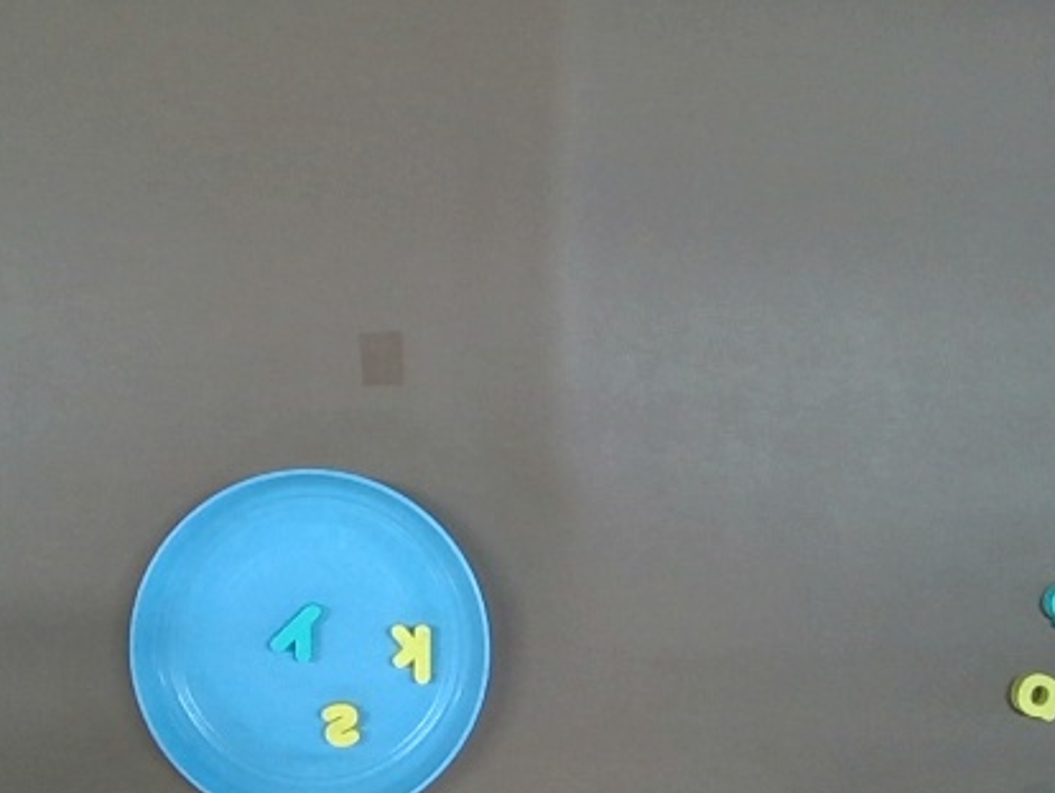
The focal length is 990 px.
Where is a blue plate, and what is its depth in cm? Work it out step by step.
Location: (276, 697)
Opposite edges: (131, 648), (488, 648)
Size in the image = 488 - 131 = 357 px
Physical size ≈ 19.8 cm
Distance = focal length × physical size / size in the image = 990 × 19.8 / 357 = 54.9 cm
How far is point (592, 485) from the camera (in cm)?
56.0
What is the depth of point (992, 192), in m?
0.549
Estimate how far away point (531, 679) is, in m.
0.566
